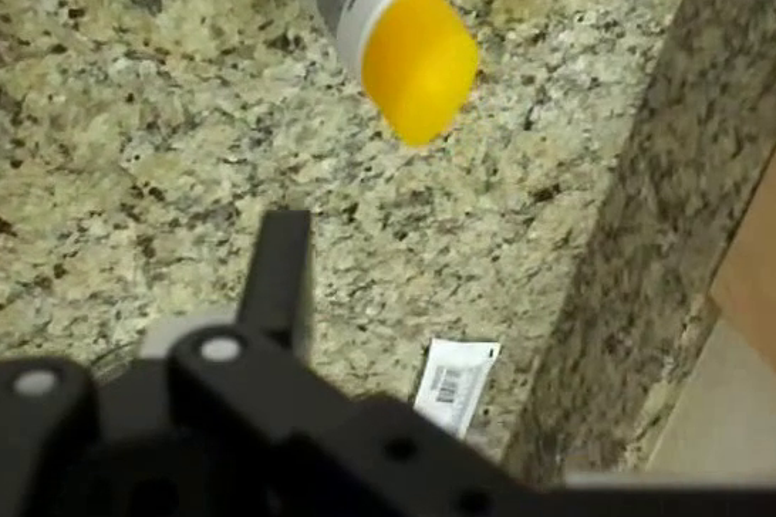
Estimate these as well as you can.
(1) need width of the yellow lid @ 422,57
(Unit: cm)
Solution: 3.3
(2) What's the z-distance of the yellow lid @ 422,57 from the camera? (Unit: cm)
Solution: 27.6
